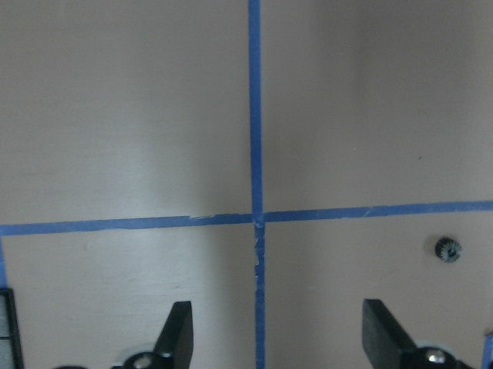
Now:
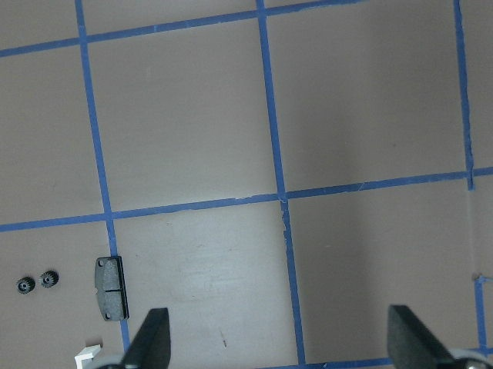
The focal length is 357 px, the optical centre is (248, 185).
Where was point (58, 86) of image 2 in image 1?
out of view
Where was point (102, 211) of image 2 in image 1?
out of view
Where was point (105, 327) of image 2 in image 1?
out of view
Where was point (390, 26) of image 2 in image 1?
out of view
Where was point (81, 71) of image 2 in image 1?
out of view
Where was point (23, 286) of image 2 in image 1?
out of view
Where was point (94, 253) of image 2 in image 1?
out of view
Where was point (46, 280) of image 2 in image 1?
out of view
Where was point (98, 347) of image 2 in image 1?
out of view
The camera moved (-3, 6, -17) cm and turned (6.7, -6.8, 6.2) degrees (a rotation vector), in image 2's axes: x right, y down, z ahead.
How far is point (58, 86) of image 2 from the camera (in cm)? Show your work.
Same point in image 1: out of view, so can't triangulate
Depth ≈ 48.2 cm
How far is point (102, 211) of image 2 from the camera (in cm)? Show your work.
Same point in image 1: out of view, so can't triangulate
Depth ≈ 49.0 cm
